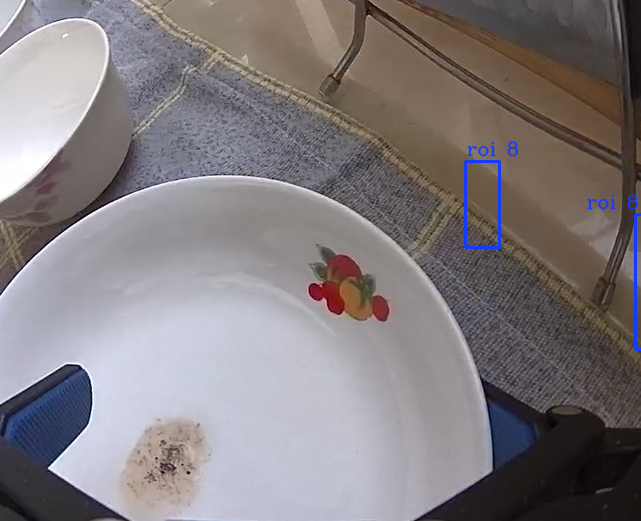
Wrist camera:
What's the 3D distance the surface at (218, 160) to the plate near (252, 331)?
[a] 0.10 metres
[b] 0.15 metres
[a]
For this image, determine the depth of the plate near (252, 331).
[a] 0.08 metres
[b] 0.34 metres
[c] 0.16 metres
[c]
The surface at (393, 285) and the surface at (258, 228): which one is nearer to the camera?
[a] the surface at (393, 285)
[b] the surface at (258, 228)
[a]
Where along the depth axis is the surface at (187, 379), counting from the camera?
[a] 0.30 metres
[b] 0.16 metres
[b]
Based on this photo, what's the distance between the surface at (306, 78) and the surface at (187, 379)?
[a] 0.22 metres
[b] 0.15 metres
[b]
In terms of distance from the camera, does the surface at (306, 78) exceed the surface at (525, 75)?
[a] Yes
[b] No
[a]
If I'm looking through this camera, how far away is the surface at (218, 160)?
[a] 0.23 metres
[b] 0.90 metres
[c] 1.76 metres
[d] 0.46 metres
[a]
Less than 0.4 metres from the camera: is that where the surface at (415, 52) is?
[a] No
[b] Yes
[b]
